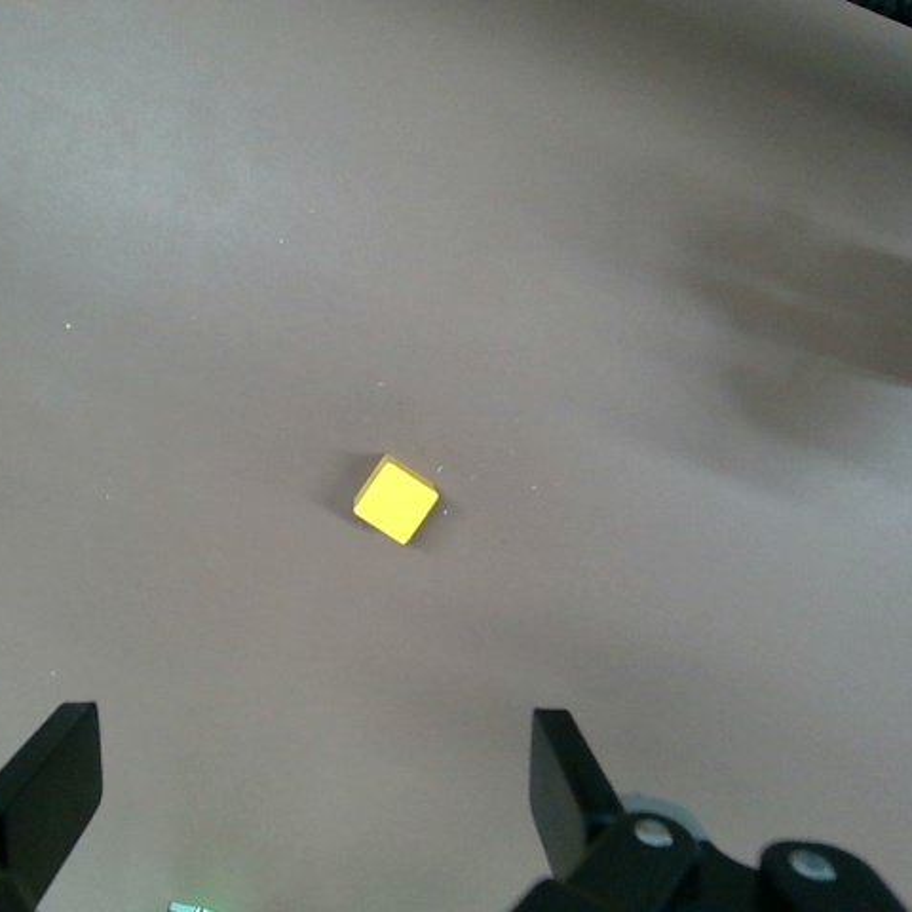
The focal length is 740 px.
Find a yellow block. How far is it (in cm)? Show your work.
Position in the image: (398, 498)
Opposite edges: (366, 480), (423, 518)
Apparent size = sqrt((423 - 366)**2 + (518 - 480)**2) = 69 px
Physical size ~ 5.4 cm
Distance = focal length * physical size / apparent size = 740 * 5.4 / 69 = 57.9 cm
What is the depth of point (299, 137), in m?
0.59
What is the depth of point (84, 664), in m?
0.66
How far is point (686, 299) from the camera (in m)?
0.60
